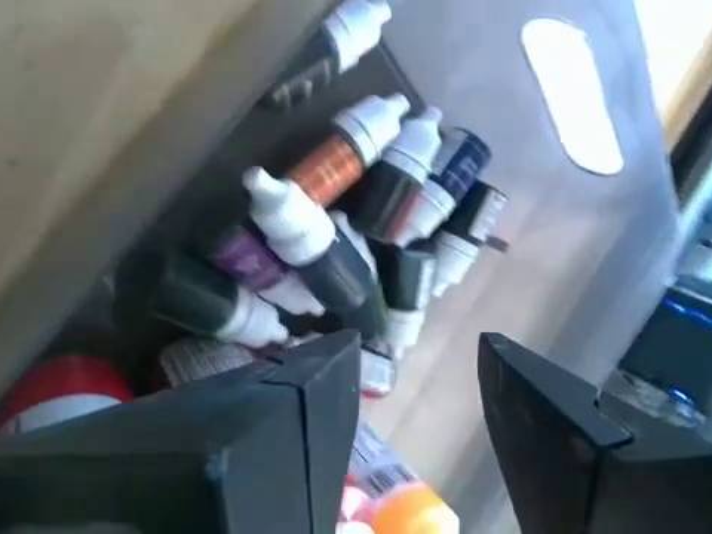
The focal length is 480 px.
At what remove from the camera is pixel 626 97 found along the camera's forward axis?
24.9 cm

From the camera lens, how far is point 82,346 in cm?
13.9

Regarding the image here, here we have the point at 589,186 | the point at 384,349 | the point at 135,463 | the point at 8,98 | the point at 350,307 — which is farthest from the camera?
the point at 589,186

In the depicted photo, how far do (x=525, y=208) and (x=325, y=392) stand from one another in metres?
0.187

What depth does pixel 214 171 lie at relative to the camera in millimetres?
142

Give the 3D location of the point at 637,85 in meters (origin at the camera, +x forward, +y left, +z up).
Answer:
(0.250, -0.152, 0.098)

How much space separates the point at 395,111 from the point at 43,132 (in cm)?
9.6

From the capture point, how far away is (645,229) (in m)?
0.313

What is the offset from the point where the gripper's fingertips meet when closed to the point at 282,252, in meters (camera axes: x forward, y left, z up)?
(0.038, 0.038, 0.023)

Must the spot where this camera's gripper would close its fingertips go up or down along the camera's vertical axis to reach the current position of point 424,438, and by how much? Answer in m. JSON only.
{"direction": "down", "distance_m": 0.073}

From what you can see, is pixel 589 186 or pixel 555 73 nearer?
pixel 555 73

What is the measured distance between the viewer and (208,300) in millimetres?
141

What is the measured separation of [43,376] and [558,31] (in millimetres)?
227

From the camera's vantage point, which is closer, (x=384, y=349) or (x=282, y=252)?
(x=282, y=252)

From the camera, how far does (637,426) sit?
6.1 centimetres

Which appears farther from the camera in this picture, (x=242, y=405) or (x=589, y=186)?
(x=589, y=186)

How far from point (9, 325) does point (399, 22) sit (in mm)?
145

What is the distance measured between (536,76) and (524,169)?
0.041 meters

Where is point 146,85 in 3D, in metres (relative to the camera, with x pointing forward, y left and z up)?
(0.125, 0.054, 0.046)

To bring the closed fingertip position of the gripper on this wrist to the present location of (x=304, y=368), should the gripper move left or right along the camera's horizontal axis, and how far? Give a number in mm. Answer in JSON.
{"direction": "left", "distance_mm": 25}

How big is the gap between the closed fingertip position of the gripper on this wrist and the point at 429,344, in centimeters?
12.4

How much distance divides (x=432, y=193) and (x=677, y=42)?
0.201m

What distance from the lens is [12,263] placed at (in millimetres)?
123

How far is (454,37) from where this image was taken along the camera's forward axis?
173mm

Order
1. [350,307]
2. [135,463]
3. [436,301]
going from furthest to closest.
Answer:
[436,301], [350,307], [135,463]

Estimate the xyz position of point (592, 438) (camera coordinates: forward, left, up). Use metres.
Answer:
(0.059, -0.030, -0.022)

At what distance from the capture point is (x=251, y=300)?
0.152 m
